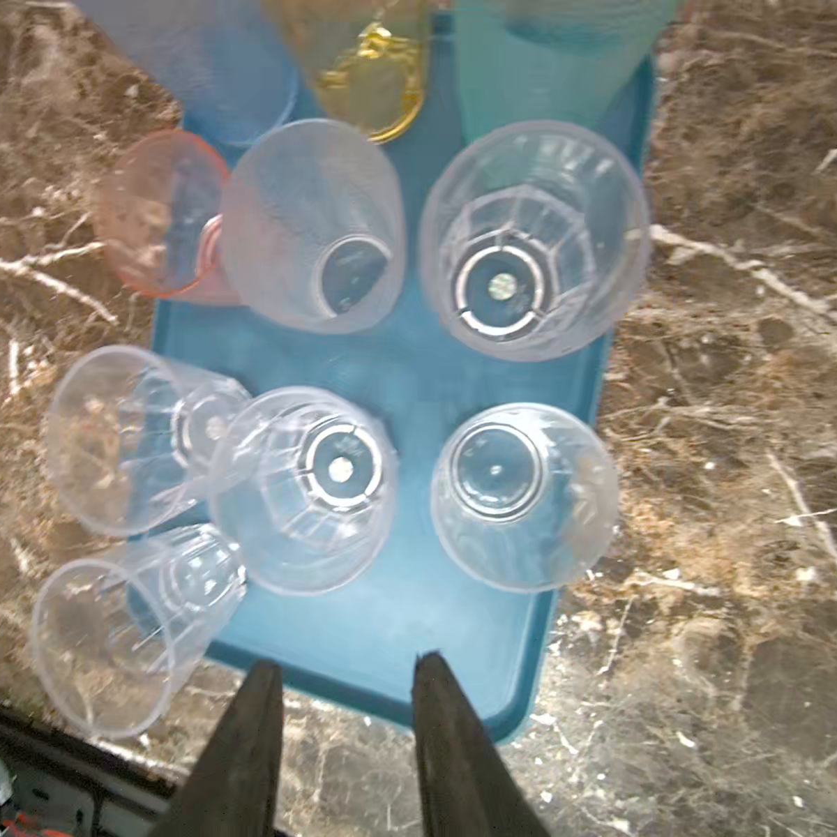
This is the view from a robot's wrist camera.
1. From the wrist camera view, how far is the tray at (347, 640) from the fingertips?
Roughly 8.4 inches.
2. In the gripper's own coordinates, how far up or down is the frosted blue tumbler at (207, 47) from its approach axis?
It's 5.2 inches up.
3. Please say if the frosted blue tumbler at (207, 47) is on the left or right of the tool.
Looks like left.
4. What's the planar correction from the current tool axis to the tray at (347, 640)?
The gripper should go 0.1 inches right and 6.4 inches down.
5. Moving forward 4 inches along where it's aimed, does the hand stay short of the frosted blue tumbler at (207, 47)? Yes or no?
Yes
